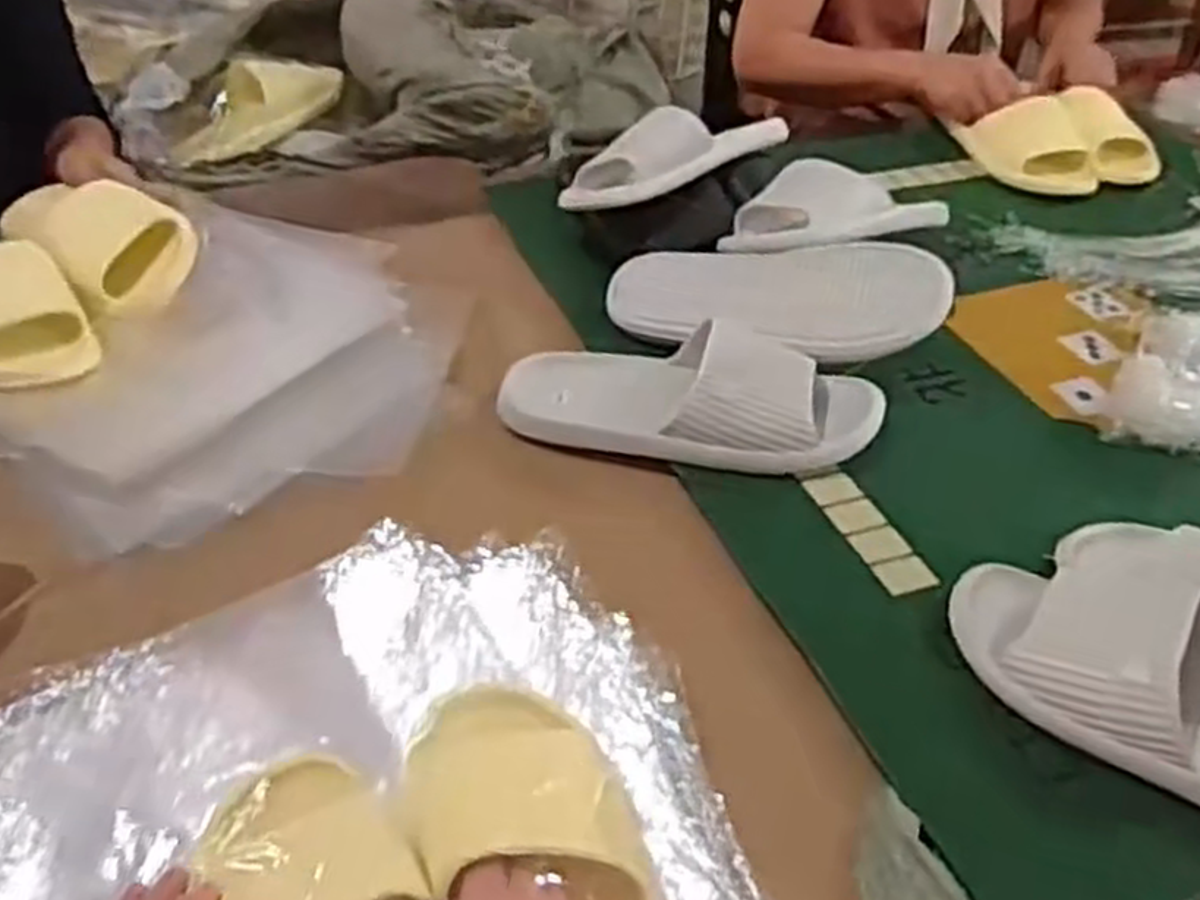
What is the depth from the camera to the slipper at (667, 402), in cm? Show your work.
Edges: (513, 365), (884, 421)
Physical size across the line of sight: about 28.2 cm
Size in pixels = sqrt((884 - 513)^2 + (421 - 365)^2) = 375 px
Focal length: about 1120 px
Distance from the camera = focal length * physical size / size in pixels = 1120 * 28.2 / 375 = 84.2 cm
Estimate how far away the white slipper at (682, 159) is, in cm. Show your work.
Edges: (569, 211), (778, 117)
Physical size across the line of sight: about 21.6 cm
Size in pixels = sqrt((778 - 569)^2 + (211 - 117)^2) = 229 px
Distance from the camera = focal length * physical size / size in pixels = 1120 * 21.6 / 229 = 105.6 cm
